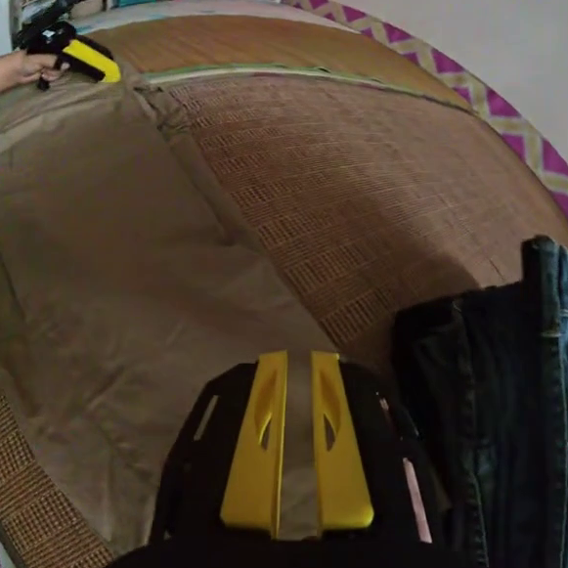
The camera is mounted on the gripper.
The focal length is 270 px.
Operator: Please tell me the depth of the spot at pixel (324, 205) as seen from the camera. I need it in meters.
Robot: 0.397 meters
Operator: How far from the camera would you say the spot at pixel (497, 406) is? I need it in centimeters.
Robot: 15.8 centimeters
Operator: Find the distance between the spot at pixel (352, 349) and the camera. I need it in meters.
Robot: 0.296 meters
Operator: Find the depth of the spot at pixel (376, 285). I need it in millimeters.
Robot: 351 millimeters
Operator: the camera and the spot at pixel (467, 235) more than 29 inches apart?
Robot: no
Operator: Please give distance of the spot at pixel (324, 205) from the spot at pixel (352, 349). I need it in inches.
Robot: 8.4 inches
